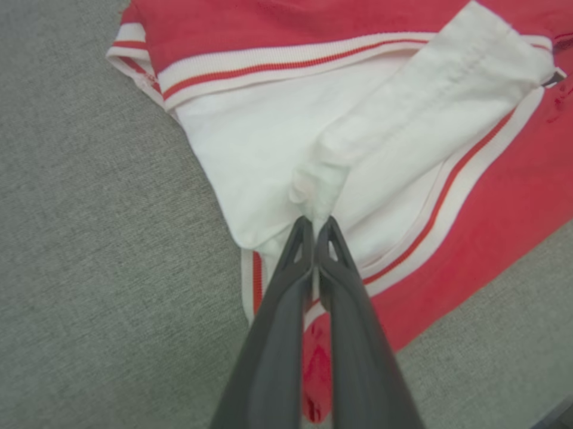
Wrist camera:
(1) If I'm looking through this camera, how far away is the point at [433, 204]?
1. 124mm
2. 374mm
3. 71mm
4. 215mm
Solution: 1
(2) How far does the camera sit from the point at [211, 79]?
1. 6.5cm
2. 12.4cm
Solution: 2
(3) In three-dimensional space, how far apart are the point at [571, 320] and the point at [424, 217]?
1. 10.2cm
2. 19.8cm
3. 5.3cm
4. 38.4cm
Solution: 1
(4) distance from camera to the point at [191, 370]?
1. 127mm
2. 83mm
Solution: 1
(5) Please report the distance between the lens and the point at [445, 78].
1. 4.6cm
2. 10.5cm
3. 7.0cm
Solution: 2
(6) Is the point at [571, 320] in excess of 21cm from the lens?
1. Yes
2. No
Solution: 2
